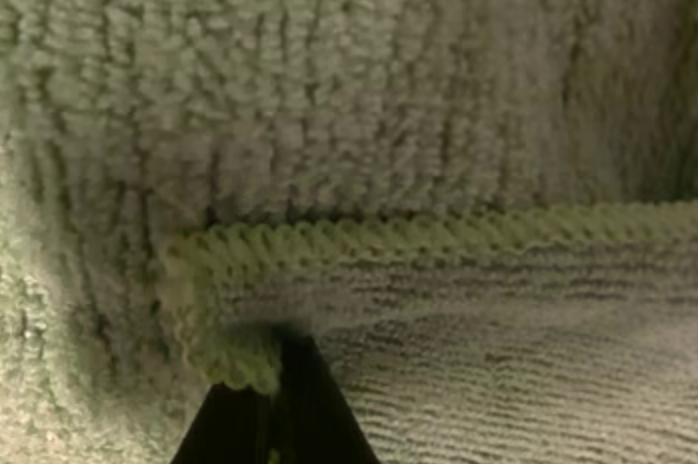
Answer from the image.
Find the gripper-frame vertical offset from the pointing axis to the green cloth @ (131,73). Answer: Up: 46 millimetres.
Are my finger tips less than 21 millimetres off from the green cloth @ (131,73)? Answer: No.
